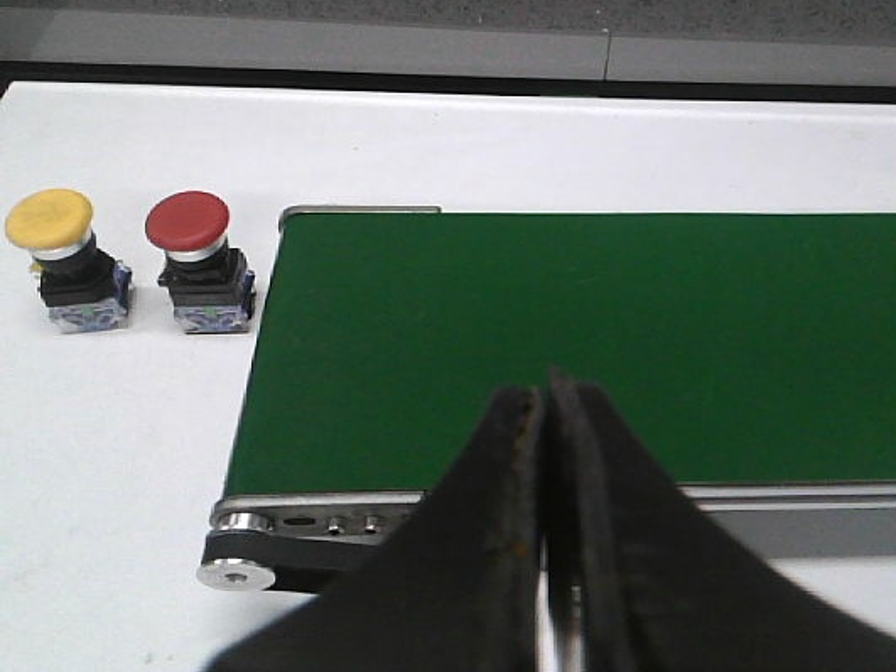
Query: Is the red button at x=189, y=220 more than 8 cm wide, edge to edge?
Result: no
Query: Distance, the red button at x=189, y=220 to the yellow button at x=51, y=220, in cm? Just the number.
Result: 6.3
Query: depth from camera for the yellow button at x=51, y=220
(Unit: cm) Just the number.
Result: 39.6
